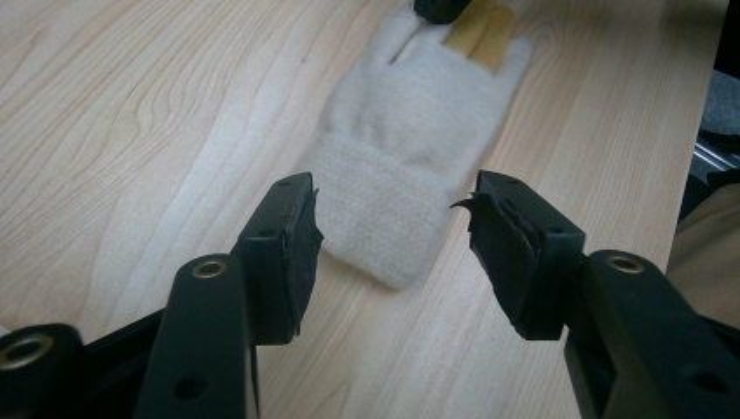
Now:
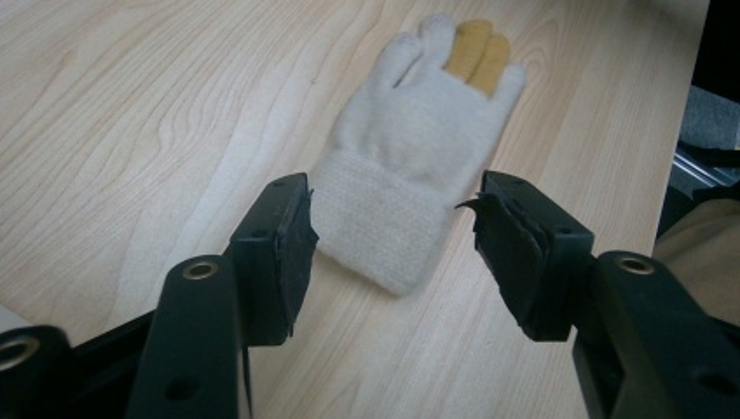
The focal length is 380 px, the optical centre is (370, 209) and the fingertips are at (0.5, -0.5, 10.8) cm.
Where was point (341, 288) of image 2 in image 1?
[332, 281]
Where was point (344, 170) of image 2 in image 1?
[336, 154]
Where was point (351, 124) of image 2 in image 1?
[343, 105]
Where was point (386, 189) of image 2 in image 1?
[382, 174]
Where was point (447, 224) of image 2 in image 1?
[449, 210]
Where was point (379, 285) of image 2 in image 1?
[375, 278]
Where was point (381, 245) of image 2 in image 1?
[377, 234]
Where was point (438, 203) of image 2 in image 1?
[439, 188]
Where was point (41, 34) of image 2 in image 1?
[11, 10]
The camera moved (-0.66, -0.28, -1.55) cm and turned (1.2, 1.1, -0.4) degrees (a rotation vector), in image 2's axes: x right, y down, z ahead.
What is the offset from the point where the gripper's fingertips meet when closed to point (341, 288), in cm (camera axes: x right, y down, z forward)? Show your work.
In image 1: (332, 281)
Lens distortion: small
With the camera's turn undone = (332, 281) rotated by (-1.2, -1.1, 0.4) degrees = (324, 289)
Shift in x = 324 - 341 = -17 px
Pixels from centre = 324 - 370 = -46 px
Depth = (focal length * move right - pixels from centre * move ahead) / shift = (380 * (-0.66) - (-46) * (-1.55)) / (-17) = (-250.8 - 71.3) / (-17) = -322.1 / (-17) = 18.9 cm
Right of the camera = (x - centre x) * depth / focal length = (341 - 370) * 18.9 / 380 = -1.4 cm
Down from the camera = (y - centre y) * depth / focal length = (288 - 209) * 18.9 / 380 = 3.9 cm
Offset = (right, down, depth) - fingertips = (-1.4, 3.9, 18.9) - (0.5, -0.5, 10.8) = (-1.9, 4.4, 8.1) cm
Would the fingertips close on that exact spot? no
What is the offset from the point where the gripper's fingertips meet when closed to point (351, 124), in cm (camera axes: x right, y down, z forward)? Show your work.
In image 1: (343, 105)
Lens distortion: small, but the parallax is too slight for a reliable depth
Depth by eye ~ 21.1 cm
Right of the camera = (x - centre x) * depth / focal length = (351 - 370) * 21.1 / 380 = -1.1 cm
Down from the camera = (y - centre y) * depth / focal length = (124 - 209) * 21.1 / 380 = -4.7 cm
Offset = (right, down, depth) - fingertips = (-1.1, -4.7, 21.1) - (0.5, -0.5, 10.8) = (-1.6, -4.2, 10.3) cm
Would the fingertips close on that exact spot? no
